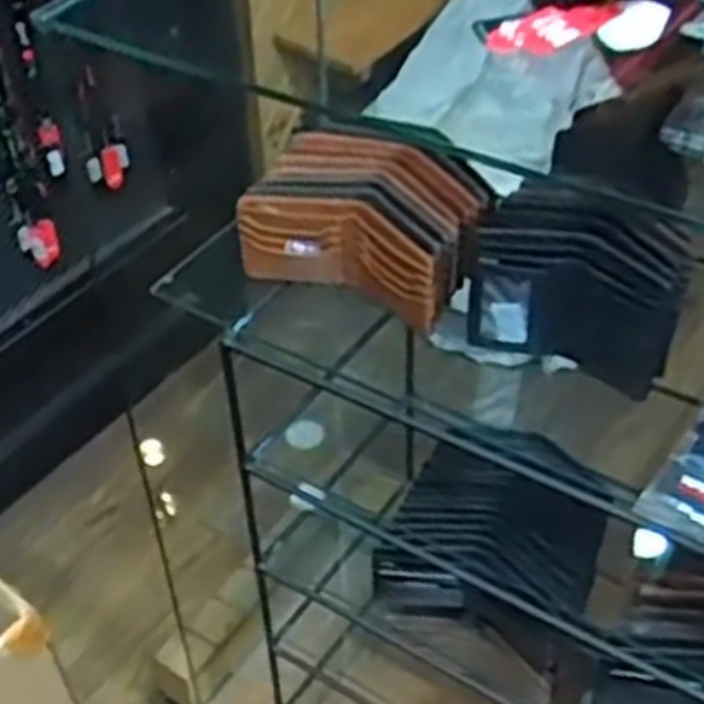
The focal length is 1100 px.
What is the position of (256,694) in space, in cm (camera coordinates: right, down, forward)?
(-13.8, 50.0, 156.1)

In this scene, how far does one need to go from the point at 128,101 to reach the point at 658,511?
1.24m

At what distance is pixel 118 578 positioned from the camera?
75.91 inches

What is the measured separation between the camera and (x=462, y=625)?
127.1cm

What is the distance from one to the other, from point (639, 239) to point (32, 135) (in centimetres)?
113.5

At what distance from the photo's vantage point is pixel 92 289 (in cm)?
197.7

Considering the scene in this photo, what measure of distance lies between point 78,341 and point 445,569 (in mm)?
1064

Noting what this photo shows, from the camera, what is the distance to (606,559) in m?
1.44

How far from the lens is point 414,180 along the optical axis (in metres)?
1.05

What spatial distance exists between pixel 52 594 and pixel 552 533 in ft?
3.46

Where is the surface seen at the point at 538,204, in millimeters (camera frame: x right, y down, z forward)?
(156, -122, 955)

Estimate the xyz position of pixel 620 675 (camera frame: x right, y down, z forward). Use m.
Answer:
(0.262, 0.317, 1.070)

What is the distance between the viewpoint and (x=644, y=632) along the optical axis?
1076mm

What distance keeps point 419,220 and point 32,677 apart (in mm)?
543

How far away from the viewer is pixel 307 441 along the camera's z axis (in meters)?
1.56

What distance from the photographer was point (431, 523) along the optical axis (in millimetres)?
1180

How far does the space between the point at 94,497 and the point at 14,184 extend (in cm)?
66.0

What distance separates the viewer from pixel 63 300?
194.0 cm
